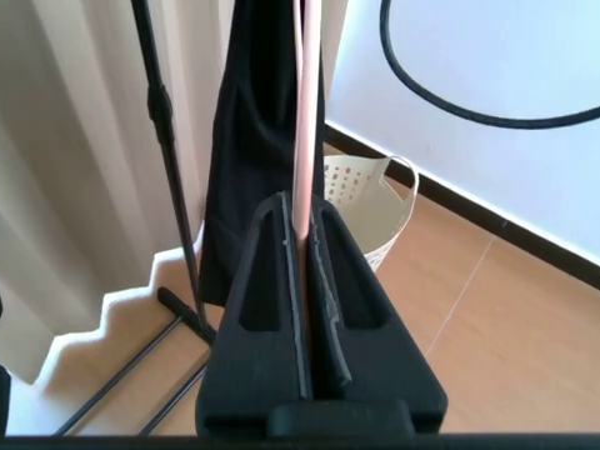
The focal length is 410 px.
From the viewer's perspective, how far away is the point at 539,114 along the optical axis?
1200 mm

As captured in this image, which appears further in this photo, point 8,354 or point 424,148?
point 424,148

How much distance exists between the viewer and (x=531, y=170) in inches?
51.16

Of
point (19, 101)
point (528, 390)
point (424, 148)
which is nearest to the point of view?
point (19, 101)

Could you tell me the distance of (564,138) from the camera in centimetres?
119.1

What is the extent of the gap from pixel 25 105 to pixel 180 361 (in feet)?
2.54

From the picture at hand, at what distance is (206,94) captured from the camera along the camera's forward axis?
3.228 feet

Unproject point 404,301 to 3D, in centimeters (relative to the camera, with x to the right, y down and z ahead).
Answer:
(32.9, 24.6, 133.2)

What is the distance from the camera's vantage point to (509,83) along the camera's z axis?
1184 millimetres

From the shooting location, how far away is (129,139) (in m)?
0.89

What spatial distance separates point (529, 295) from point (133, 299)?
1276mm

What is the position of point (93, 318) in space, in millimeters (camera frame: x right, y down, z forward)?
(-593, 266, 1107)

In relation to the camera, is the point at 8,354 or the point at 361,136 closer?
the point at 8,354

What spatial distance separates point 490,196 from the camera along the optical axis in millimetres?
1443

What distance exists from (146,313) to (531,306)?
121.6 centimetres

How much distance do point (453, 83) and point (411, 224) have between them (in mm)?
507

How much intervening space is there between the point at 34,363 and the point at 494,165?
1.49m

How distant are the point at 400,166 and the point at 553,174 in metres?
0.48

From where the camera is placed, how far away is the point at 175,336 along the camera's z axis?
1.18 m

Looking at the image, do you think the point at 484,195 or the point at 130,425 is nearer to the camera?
the point at 130,425

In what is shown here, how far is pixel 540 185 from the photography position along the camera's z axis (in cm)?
131.4

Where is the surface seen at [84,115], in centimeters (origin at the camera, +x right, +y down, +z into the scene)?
(-41.1, -20.9, 73.4)

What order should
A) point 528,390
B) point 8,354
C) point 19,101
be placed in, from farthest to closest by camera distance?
point 528,390
point 8,354
point 19,101
